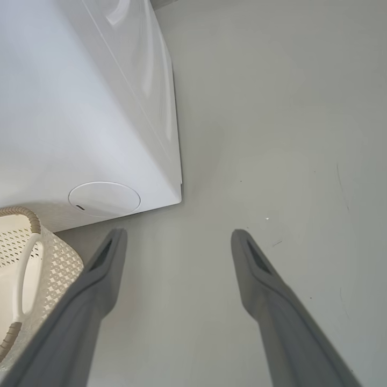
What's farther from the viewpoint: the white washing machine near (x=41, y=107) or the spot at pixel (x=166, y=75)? the spot at pixel (x=166, y=75)
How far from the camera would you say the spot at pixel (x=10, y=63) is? approximately 7.8 inches
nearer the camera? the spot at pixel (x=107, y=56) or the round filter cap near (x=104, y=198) the spot at pixel (x=107, y=56)
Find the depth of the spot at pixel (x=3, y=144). approximately 10.8 inches
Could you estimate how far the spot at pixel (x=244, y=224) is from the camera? approximately 15.9 inches
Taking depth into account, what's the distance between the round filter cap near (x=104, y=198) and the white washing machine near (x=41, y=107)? approximately 7.3 inches
